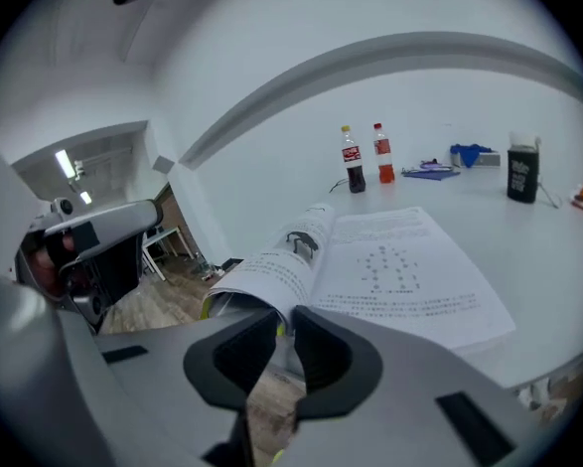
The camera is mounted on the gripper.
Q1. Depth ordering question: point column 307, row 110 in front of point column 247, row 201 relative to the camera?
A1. Yes

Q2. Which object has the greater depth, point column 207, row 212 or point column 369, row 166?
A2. point column 207, row 212

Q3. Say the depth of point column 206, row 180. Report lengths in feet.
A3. 5.4

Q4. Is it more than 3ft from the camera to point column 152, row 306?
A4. Yes

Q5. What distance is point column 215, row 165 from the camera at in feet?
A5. 4.8

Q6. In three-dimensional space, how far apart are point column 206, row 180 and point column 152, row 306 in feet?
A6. 6.7

